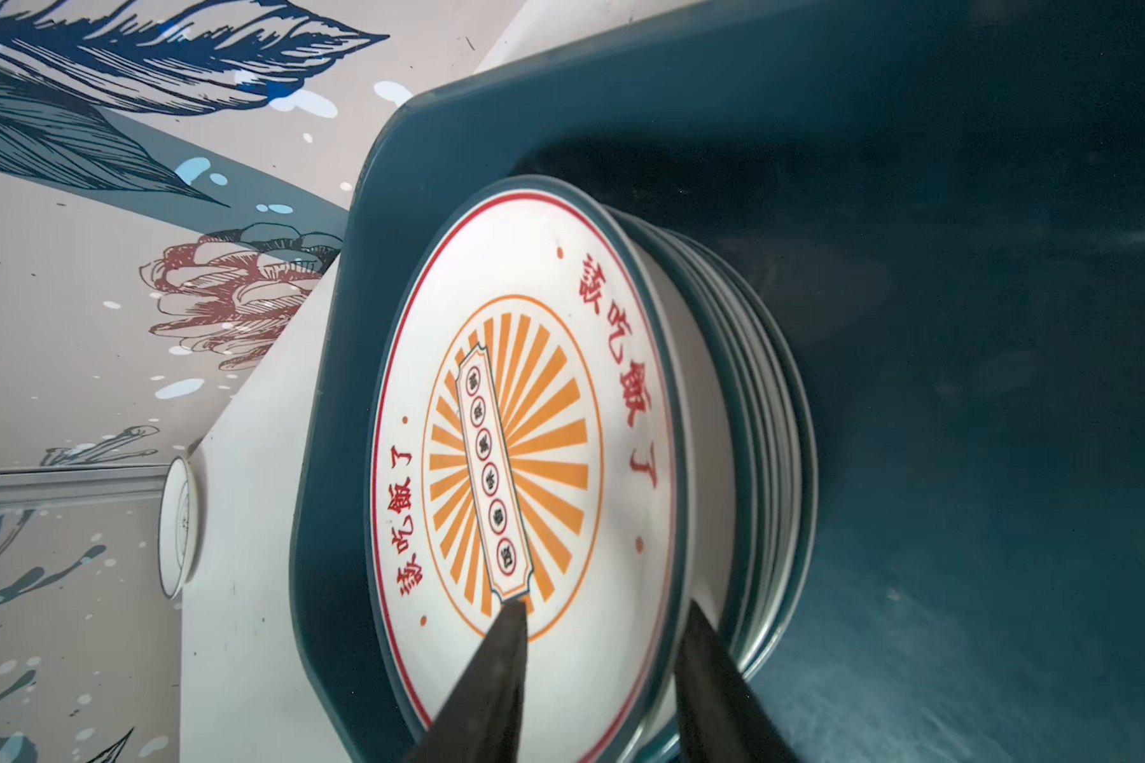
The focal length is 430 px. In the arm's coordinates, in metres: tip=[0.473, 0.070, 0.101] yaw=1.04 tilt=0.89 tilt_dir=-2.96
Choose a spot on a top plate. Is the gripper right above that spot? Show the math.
Top plate: pixel (520, 430)
Where the gripper would land: (615, 609)
Gap right in the image ≈ -0.048 m
Gap up in the image ≈ 0.040 m
Image right, in the arm's axes = (cos(yaw), sin(yaw)) = (cos(1.04), sin(1.04)) = (0.506, 0.862)
Image up, in the arm's axes = (-sin(yaw), cos(yaw)) = (-0.862, 0.506)
Move = gap right * image right + gap up * image up = -0.048 * (0.506, 0.862) + 0.040 * (-0.862, 0.506) = (-0.059, -0.021) m
New position = tip + move = (0.473, 0.070) + (-0.059, -0.021) = (0.414, 0.049) m
Distance to move = sqrt((-0.059)^2 + (-0.021)^2) = 0.063 m
Lined up (within 0.02 m)? 0.063 >= 0.02, so no
